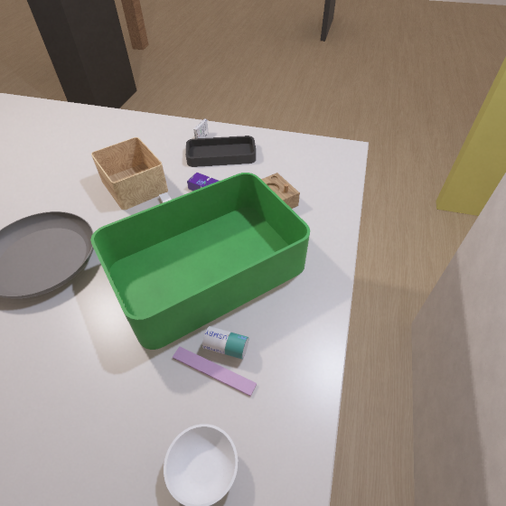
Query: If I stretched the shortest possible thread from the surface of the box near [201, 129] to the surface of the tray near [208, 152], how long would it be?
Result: around 0.013 m
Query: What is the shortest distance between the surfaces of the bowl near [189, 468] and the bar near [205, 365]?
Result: around 0.064 m
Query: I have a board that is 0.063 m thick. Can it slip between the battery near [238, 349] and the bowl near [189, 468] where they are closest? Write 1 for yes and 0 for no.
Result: 1
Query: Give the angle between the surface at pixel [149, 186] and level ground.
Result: around 90 deg
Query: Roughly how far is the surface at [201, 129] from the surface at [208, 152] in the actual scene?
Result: around 0.068 m
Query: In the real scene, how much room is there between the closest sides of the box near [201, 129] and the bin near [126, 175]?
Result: around 0.137 m
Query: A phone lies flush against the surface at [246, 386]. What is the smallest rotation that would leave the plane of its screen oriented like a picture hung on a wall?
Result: around 89 deg
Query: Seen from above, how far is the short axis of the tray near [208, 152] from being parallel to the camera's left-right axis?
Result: around 85 deg
